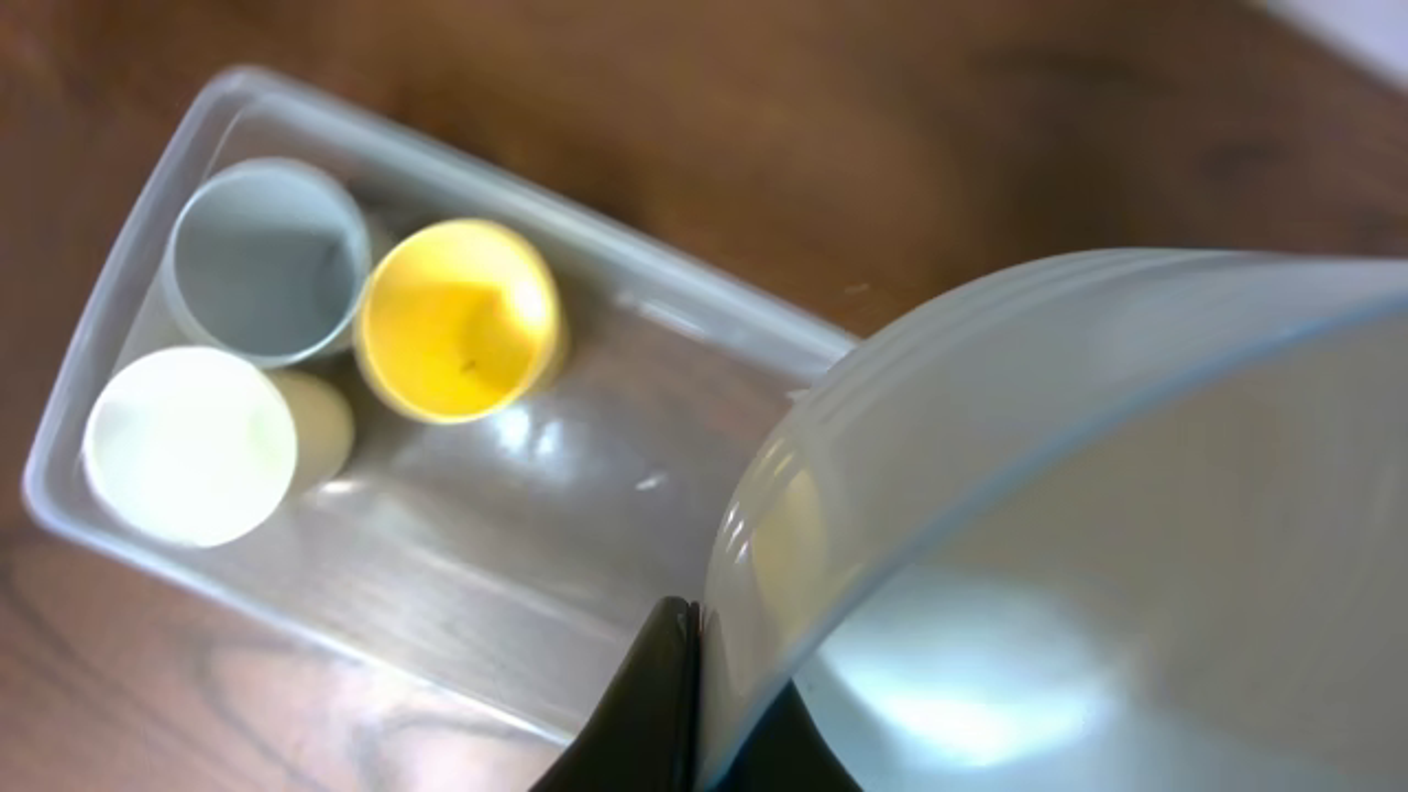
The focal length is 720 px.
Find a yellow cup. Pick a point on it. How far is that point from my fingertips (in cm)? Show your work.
Where the fingertips would meet: pixel (696, 655), depth ≈ 9.5 cm
Yellow cup: pixel (463, 339), depth ≈ 35.1 cm
Forward = object depth - fingertip depth = 35.1 - 9.5 = 25.6 cm
Right of the fingertips ≈ -11.5 cm
Down from the fingertips ≈ -6.1 cm
Distance = sqrt(forward^2 + right^2 + down^2) = sqrt(25.6^2 + (-11.5)^2 + (-6.1)^2) = 28.7 cm
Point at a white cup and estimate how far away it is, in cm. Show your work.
Pixel: (216, 436)
Edge pixels: (189, 544), (239, 359)
Size in pixels = sqrt((239 - 189)^2 + (544 - 359)^2) = 192 px
True size ≈ 7.2 cm
Distance from the camera = focal length * true size / size in pixels = 720 * 7.2 / 192 = 27.0 cm
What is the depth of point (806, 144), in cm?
36.9
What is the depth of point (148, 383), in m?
0.266
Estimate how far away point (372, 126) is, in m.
0.358
